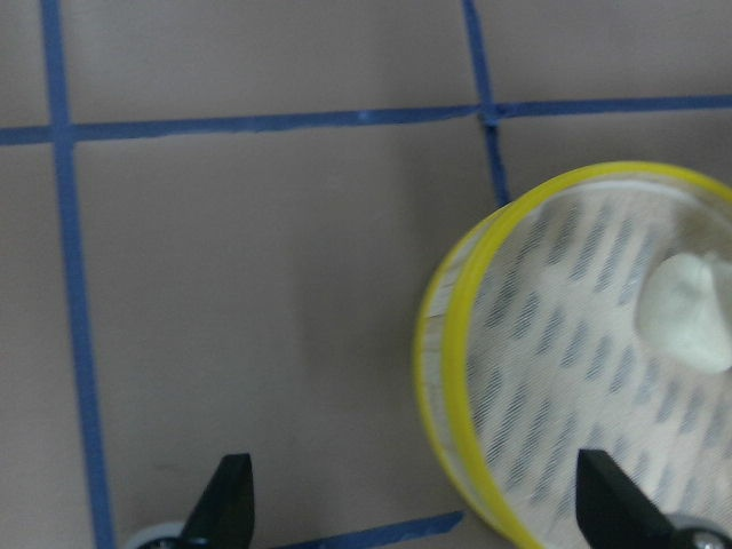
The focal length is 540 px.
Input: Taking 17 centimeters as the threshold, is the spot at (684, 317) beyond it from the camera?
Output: Yes
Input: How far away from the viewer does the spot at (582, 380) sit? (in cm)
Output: 29.5 centimeters
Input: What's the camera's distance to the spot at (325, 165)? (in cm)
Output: 32.0 centimeters
